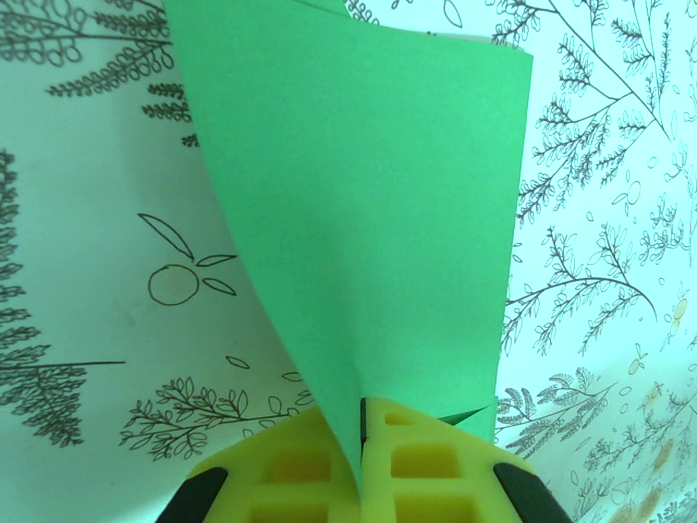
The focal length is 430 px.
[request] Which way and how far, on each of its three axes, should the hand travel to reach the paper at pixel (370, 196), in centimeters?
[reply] Head 0.2 cm right, 4.5 cm up and 1.9 cm forward.
